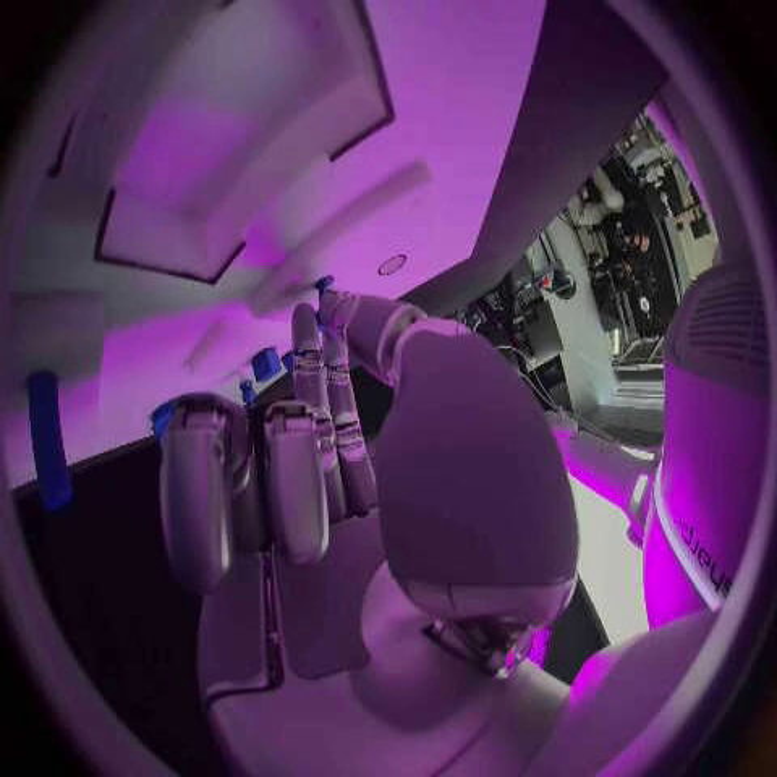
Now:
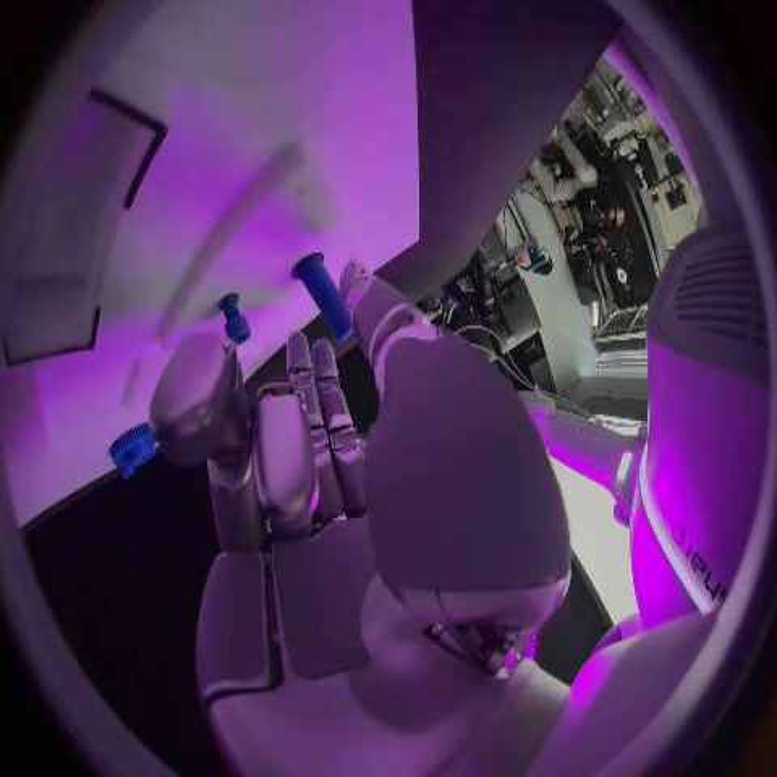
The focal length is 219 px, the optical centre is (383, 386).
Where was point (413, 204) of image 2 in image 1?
[477, 226]
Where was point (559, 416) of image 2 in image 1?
[579, 437]
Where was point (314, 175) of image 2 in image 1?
[425, 192]
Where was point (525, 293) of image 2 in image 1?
[548, 315]
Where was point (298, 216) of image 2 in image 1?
[402, 221]
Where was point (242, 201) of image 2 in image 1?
[373, 197]
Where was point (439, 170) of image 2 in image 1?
[503, 201]
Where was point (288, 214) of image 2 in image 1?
[397, 218]
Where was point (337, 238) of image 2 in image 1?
[418, 246]
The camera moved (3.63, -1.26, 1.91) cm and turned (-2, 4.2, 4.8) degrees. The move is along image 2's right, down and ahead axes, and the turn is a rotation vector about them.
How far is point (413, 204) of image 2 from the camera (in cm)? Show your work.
Match in image 1: (477, 226)
Lens distortion: too large to triangulate
Estimated depth ≈ 13.9 cm
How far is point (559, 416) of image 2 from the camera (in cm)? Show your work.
Match in image 1: (579, 437)
Lens distortion: too large to triangulate
Estimated depth ≈ 39.7 cm
